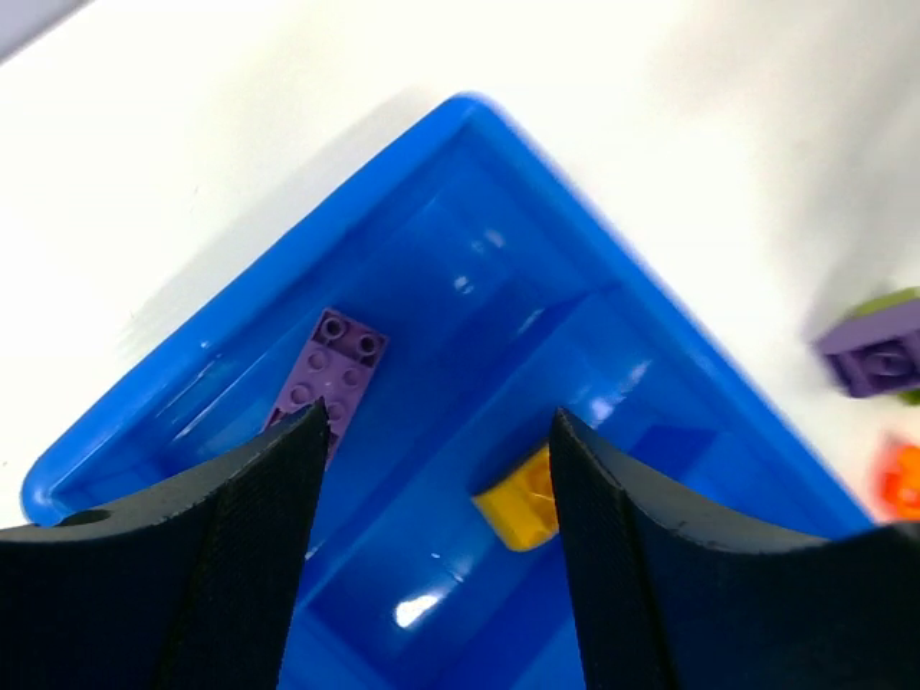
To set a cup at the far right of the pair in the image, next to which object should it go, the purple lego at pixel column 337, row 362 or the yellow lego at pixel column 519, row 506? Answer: the yellow lego
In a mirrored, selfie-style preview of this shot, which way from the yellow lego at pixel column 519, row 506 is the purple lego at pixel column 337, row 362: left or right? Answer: right
